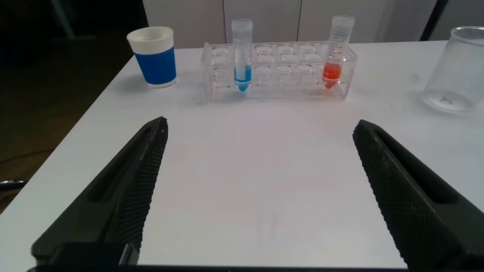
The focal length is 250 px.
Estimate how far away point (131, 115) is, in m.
0.397
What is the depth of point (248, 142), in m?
0.337
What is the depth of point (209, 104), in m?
0.413
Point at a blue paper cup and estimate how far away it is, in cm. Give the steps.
Position in the image: (159, 67)
Edge pixels: (150, 27), (153, 86)
Span in the image = √((153 - 150)² + (86 - 27)²) = 59 px
Physical span ≈ 10.7 cm
Depth = focal length × physical span / span in the image = 250 × 10.7 / 59 = 45.3 cm
